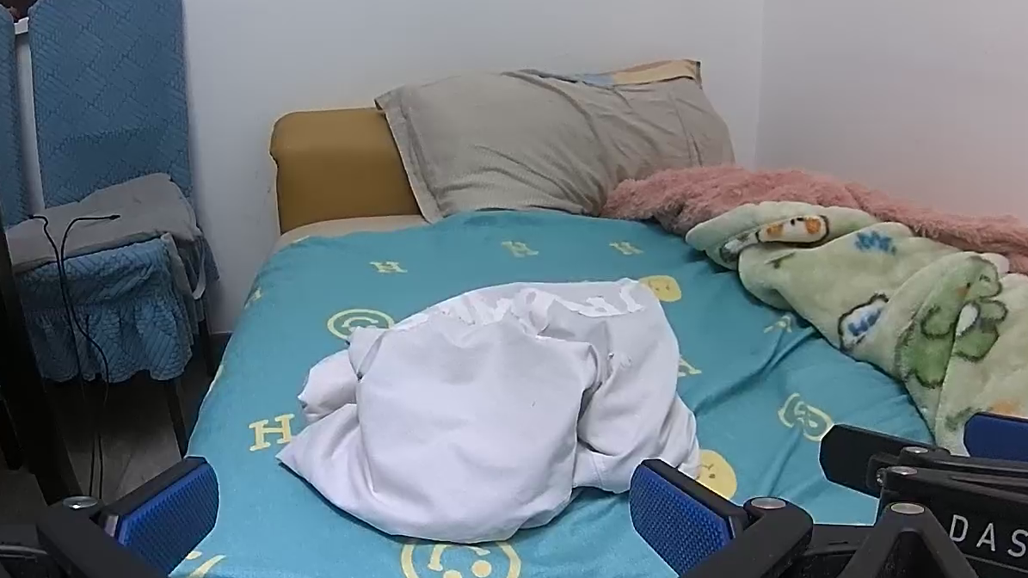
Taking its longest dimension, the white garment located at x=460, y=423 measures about 30.8 cm.
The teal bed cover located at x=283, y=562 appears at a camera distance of 38.8 cm.
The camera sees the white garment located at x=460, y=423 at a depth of 43.9 cm.
